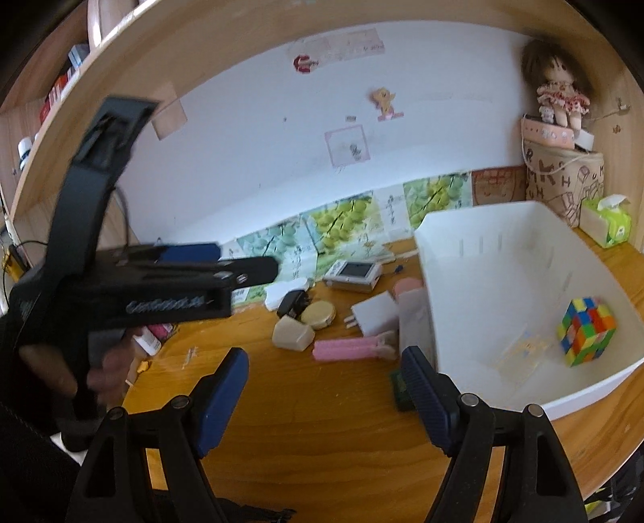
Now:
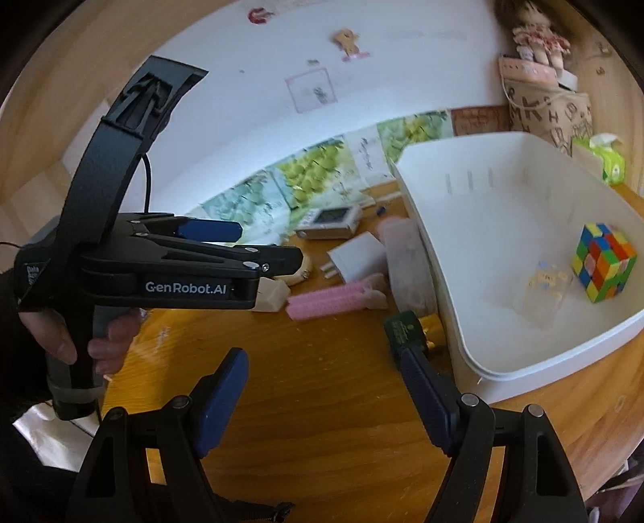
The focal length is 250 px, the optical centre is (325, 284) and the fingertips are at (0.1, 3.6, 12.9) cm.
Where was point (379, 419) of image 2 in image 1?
[378, 446]
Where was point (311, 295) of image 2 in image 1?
[333, 342]
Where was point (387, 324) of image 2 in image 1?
[393, 375]
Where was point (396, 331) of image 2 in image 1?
[399, 382]
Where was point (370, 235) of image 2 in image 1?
[388, 295]
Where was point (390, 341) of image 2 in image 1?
[394, 388]
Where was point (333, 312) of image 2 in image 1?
[350, 358]
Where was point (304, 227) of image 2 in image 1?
[331, 277]
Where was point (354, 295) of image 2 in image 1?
[369, 346]
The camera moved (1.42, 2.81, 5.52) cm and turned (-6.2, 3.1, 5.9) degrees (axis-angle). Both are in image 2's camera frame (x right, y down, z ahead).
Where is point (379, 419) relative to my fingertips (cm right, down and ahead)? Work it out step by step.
Match in image 1: (378, 446)
Lens distortion: too large to triangulate
Estimated depth ≈ 17.3 cm
Right of the camera ≈ 4.2 cm
Down from the camera ≈ 10.6 cm
From the fingertips = (right, down, depth) − fingertips = (4.2, 10.6, 17.3) − (0.1, 3.6, 12.9) = (4.1, 7.0, 4.4) cm
Between the fingers? no
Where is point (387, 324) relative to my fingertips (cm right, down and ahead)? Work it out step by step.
Match in image 1: (393, 375)
Lens distortion: too large to triangulate
Estimated depth ≈ 18.7 cm
Right of the camera = (x − centre x) × depth ÷ focal length = (387 − 325) × 18.7 ÷ 250 = 4.6 cm
Down from the camera = (y − centre y) × depth ÷ focal length = (324 − 284) × 18.7 ÷ 250 = 3.0 cm
From the fingertips = (right, down, depth) − fingertips = (4.6, 3.0, 18.7) − (0.1, 3.6, 12.9) = (4.5, -0.6, 5.8) cm
Between the fingers? no
